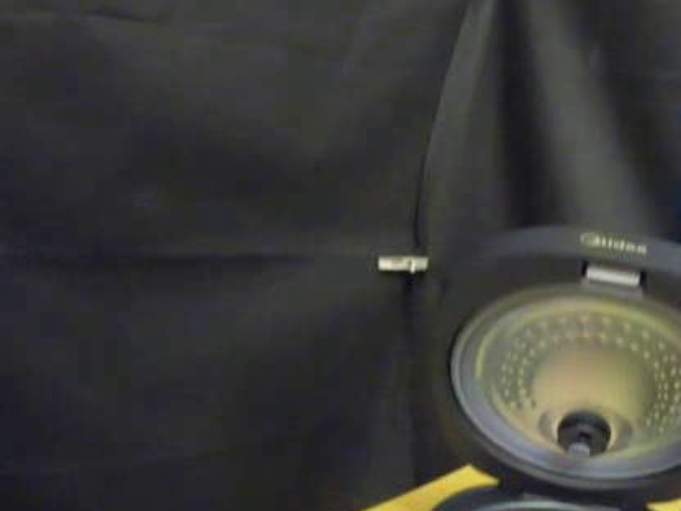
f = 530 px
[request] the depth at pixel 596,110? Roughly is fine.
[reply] roughly 82 centimetres
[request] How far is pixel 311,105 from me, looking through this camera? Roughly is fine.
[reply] roughly 91 centimetres
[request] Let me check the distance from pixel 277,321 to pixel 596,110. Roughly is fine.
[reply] roughly 71 centimetres
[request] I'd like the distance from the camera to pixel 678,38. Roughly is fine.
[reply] roughly 70 centimetres
